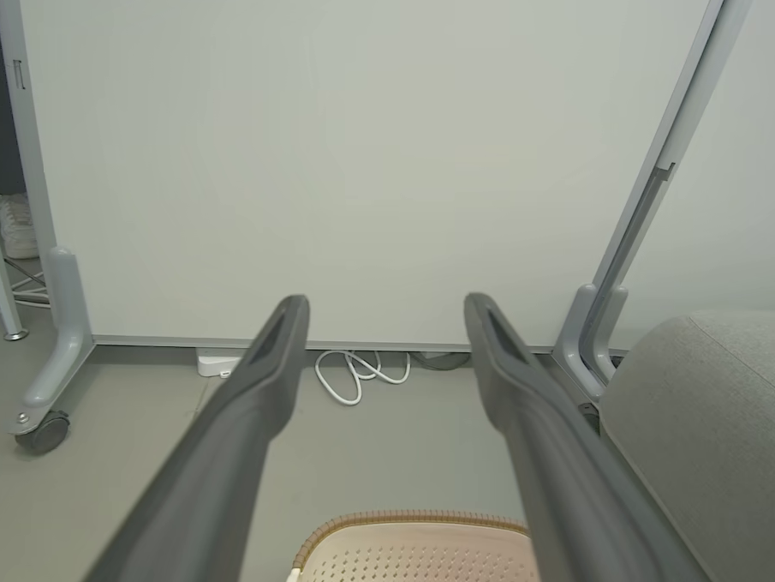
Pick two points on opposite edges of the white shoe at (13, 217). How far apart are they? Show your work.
Actual size ~ 16.7 cm
Opposite edges: (9, 195), (21, 258)
Size in pixels = sqrt((21 - 9)**2 + (258 - 195)**2) = 64 px
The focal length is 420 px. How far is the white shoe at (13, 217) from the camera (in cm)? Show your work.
Distance = focal length * actual size / size in pixels = 420 * 16.7 / 64 = 109.6 cm
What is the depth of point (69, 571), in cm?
46.9
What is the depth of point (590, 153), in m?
0.72
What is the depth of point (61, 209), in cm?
61.2
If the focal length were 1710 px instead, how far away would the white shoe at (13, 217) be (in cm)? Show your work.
Distance = focal length * actual size / size in pixels = 1710 * 16.7 / 64 = 446.2 cm
